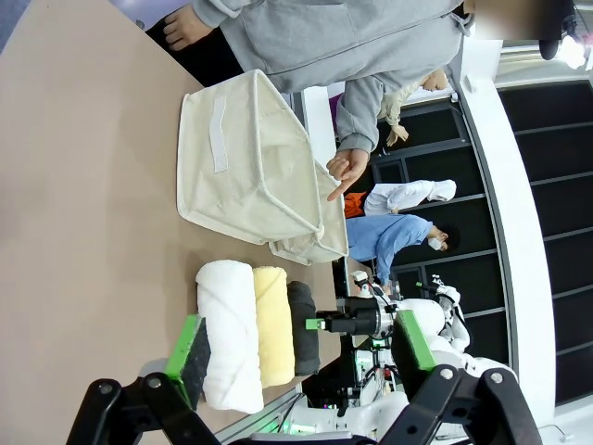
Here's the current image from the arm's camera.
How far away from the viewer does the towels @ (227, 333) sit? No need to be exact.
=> about 42 cm
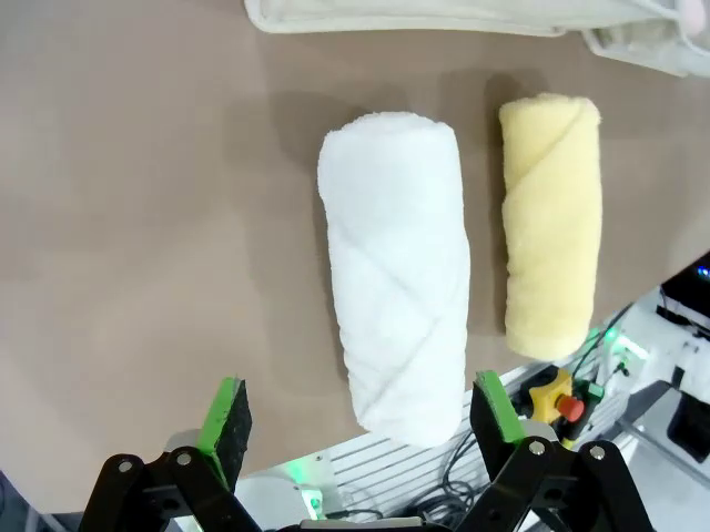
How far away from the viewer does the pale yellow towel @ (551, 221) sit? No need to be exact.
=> about 27 cm
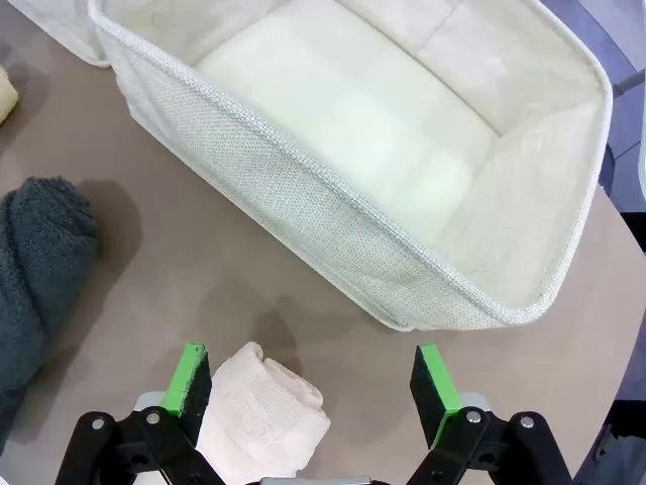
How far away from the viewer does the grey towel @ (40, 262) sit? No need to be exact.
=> about 16 cm
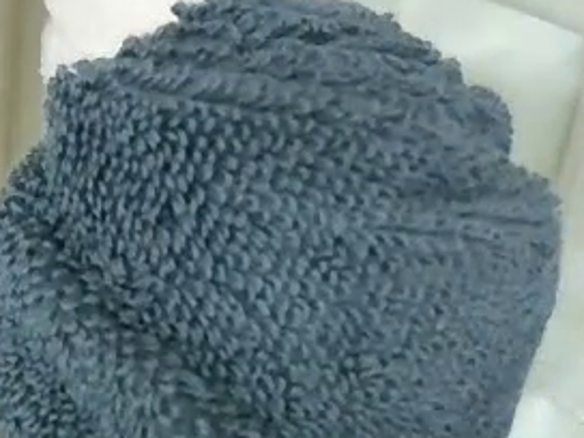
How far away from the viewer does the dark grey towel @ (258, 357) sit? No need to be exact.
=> about 8 cm
